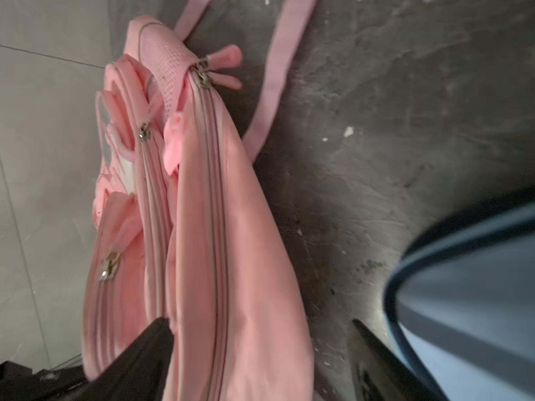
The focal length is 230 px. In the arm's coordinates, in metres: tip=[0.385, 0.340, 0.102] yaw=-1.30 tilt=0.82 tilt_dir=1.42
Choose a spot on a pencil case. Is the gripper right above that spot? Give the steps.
Pencil case: at (507, 295)
Going straight down, the gripper lands at: (345, 261)
Offset right in the image ≈ 0.070 m
Offset up in the image ≈ 0.025 m, ignoring height (the point only appears below the landing spot because of the viewpoint)
Image right, in the arm's axes = (cos(yaw), sin(yaw)) = (cos(-1.30), sin(-1.30)) = (0.267, -0.964)
Image up, in the arm's axes = (-sin(yaw), cos(yaw)) = (0.964, 0.267)
Move = offset right * image right + offset up * image up = 0.070 * (0.267, -0.964) + 0.025 * (0.964, 0.267) = (0.043, -0.061) m
Goal = tip + move = (0.385, 0.340) + (0.043, -0.061) = (0.428, 0.279) m
Distance to move = sqrt(0.043^2 + (-0.061)^2) = 0.075 m
Lined up (within 0.02 m)? 0.075 >= 0.02, so no
